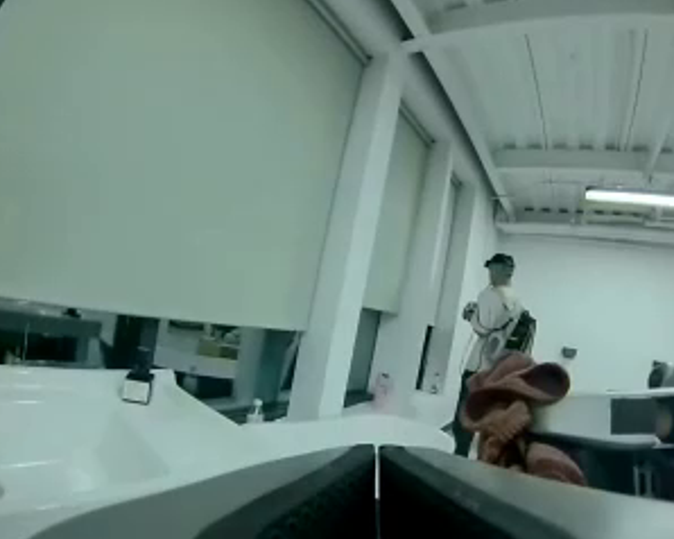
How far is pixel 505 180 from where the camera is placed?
3377mm

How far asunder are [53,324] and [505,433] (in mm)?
1786

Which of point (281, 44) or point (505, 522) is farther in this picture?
point (281, 44)

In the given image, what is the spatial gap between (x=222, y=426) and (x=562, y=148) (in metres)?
3.471

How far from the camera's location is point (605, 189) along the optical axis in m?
2.408

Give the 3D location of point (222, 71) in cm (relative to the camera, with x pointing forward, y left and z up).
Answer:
(122.0, 45.5, 77.4)

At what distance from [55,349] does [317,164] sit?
1.536 meters

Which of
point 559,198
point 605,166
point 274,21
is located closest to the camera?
point 274,21

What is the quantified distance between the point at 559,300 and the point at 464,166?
1936mm

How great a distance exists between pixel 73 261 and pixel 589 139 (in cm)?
360.8

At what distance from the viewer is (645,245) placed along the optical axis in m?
3.013

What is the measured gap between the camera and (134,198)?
3.318 ft

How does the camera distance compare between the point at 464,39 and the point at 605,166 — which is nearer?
the point at 464,39

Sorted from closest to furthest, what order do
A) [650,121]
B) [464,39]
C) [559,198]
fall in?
[464,39]
[650,121]
[559,198]

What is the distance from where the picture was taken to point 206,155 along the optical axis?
3.965 ft

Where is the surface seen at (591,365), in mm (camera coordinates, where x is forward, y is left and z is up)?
(3118, -2818, -1064)

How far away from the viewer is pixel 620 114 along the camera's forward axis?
2075 millimetres

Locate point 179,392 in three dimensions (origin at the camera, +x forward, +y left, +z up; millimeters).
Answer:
(923, 462, -354)

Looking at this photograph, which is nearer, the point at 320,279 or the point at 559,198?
the point at 320,279

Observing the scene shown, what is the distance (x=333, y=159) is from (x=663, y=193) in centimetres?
289.4

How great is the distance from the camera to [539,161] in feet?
9.311

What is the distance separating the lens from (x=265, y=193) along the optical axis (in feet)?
4.771

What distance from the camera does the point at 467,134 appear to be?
2.946 metres
